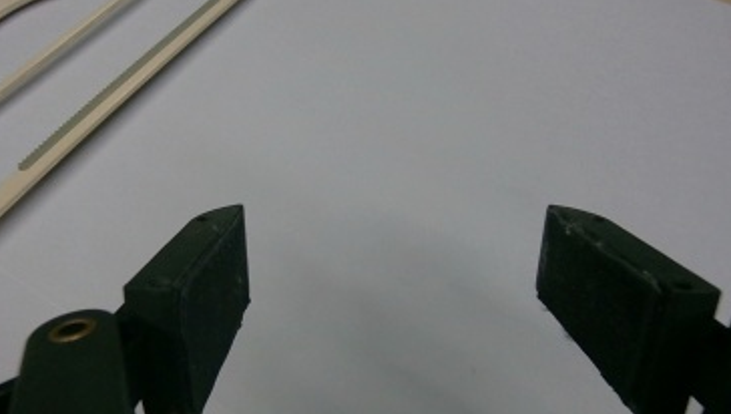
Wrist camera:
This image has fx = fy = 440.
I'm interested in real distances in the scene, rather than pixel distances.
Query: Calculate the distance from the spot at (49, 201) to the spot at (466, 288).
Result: 7.7 inches
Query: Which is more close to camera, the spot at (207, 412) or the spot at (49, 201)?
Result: the spot at (207, 412)
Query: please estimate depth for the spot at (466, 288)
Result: 7.6 inches
